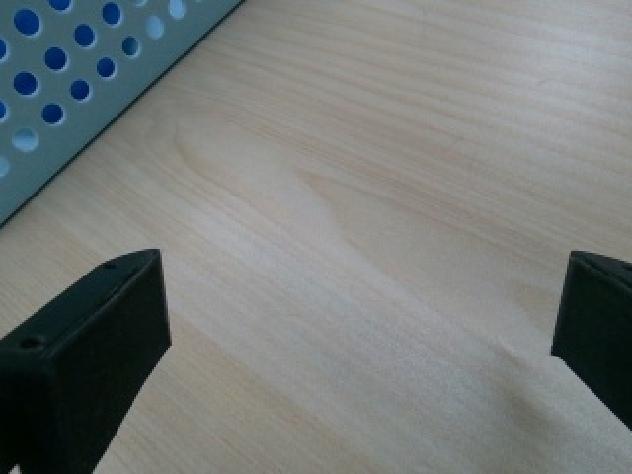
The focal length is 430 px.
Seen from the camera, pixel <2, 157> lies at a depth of 16 centimeters.
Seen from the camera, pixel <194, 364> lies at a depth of 14 centimeters.
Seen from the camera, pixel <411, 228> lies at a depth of 15 centimeters.
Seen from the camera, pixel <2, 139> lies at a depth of 16 centimeters.
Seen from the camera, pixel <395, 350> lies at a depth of 13 centimeters.
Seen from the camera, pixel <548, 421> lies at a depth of 11 centimeters.
